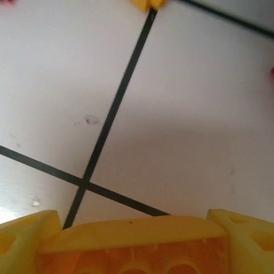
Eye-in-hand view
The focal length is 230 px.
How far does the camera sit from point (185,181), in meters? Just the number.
0.109

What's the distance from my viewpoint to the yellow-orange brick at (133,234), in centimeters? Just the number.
7.6

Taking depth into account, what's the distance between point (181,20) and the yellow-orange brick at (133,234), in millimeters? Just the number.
97

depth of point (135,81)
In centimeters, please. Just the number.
10.8

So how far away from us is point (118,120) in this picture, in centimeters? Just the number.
10.8

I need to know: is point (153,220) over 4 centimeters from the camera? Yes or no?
yes

